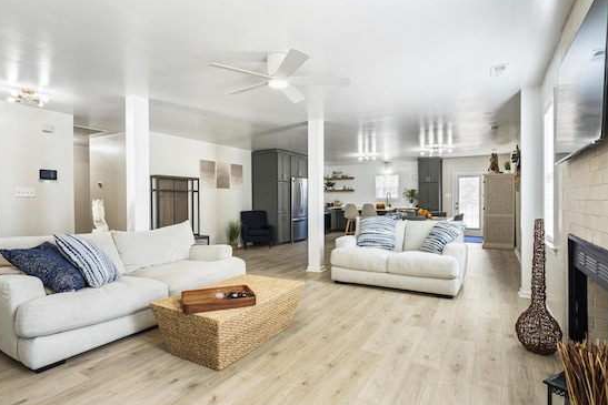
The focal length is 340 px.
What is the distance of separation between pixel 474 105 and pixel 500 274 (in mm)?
2502

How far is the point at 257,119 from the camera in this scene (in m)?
5.55

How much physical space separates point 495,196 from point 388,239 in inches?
153

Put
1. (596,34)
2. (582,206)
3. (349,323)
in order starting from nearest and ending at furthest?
(596,34)
(582,206)
(349,323)

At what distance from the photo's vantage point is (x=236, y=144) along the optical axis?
7.97m

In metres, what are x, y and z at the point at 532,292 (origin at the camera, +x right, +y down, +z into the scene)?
(1.72, 0.68, 2.61)

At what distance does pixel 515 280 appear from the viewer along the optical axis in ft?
15.8

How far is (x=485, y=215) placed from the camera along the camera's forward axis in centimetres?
759

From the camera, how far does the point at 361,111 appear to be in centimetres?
510

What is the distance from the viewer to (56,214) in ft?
16.2

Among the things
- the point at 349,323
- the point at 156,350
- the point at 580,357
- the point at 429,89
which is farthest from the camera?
the point at 429,89

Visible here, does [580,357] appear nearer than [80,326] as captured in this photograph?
Yes

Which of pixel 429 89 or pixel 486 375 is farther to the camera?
pixel 429 89

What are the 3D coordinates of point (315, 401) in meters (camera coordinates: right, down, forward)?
(0.06, 1.14, 1.94)

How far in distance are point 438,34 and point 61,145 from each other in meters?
5.21

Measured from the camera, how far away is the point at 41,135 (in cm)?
481

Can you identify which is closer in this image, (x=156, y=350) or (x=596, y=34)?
(x=596, y=34)

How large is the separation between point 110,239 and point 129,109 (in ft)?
5.75

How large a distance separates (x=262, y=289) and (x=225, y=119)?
3.46 metres

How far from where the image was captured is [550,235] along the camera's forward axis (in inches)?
136

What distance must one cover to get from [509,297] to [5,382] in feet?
15.3

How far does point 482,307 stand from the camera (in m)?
3.64

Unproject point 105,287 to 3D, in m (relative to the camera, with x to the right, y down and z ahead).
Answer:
(-1.62, 0.69, 2.73)
